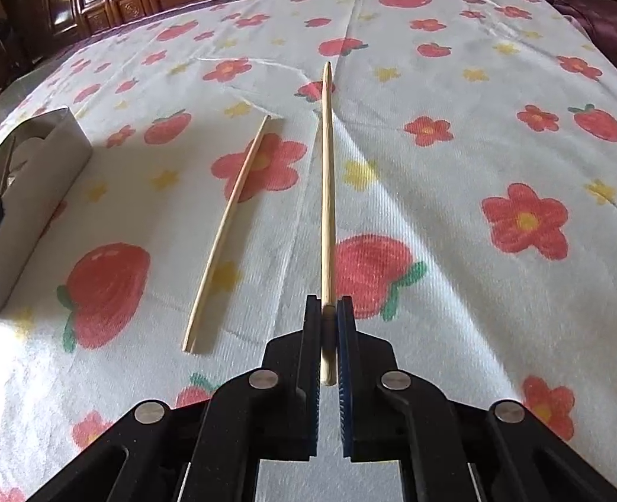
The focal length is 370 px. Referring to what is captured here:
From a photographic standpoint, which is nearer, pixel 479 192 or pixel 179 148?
pixel 479 192

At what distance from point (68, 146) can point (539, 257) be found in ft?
1.24

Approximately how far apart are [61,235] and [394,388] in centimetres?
28.5

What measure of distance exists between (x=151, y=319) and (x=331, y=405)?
0.358 ft

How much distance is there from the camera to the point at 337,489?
12.6 centimetres

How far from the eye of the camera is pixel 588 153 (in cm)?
19.9

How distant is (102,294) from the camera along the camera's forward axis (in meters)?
0.21

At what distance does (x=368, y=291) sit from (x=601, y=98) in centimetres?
28.8

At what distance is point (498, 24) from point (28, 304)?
0.56 m

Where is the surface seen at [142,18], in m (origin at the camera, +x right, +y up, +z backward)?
(-0.691, 0.913, -1.142)

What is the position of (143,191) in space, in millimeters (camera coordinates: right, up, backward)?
(-128, 43, -259)

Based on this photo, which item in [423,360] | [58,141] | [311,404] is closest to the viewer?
[311,404]

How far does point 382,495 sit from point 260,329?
0.318 ft

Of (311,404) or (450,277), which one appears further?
(450,277)

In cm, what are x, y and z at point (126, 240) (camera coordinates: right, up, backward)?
(-12.6, 0.5, -23.1)

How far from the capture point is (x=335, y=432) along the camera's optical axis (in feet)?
0.46

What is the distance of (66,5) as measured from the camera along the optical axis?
117.1cm

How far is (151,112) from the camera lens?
337 mm

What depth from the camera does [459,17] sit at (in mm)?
363

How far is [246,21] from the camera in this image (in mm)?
462

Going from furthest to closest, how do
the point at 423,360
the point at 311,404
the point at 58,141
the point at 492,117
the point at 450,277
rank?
1. the point at 58,141
2. the point at 492,117
3. the point at 450,277
4. the point at 423,360
5. the point at 311,404

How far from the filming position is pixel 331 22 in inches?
15.65

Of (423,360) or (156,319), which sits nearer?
(423,360)
